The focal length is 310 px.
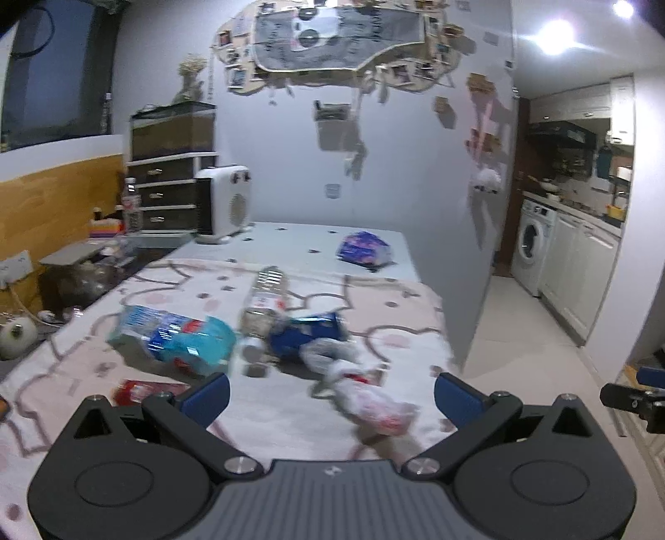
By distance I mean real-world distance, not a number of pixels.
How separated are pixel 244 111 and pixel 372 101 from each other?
1.611 ft

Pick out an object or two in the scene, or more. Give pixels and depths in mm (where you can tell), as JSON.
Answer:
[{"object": "teal packet", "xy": [179, 337], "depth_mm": 371}, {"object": "purple packet", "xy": [364, 249], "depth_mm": 769}, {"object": "clear plastic bottle", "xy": [264, 303]}, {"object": "red wrapper", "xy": [144, 391]}, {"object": "blue wrapper", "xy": [306, 335], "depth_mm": 382}, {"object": "crumpled white bag", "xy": [366, 399], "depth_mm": 306}]

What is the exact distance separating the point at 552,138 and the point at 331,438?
3.355m

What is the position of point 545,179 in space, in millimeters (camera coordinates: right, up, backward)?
(2351, 1359, -2612)

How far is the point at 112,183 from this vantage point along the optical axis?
42.68 inches

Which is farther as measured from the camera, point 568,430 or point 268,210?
point 268,210

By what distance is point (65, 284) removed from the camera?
0.806m

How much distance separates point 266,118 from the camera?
3.332 feet

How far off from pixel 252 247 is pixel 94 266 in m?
0.547

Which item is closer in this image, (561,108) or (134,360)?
(134,360)

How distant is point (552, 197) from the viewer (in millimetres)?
2219

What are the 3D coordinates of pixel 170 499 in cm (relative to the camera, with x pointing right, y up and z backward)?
(-3.2, -3.9, -4.6)

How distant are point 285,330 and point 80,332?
0.412 meters

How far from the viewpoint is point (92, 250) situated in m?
0.821

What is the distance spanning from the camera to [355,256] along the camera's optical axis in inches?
30.67

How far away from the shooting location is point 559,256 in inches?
80.07

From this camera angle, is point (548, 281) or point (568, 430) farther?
point (548, 281)

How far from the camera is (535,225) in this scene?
2.391 meters
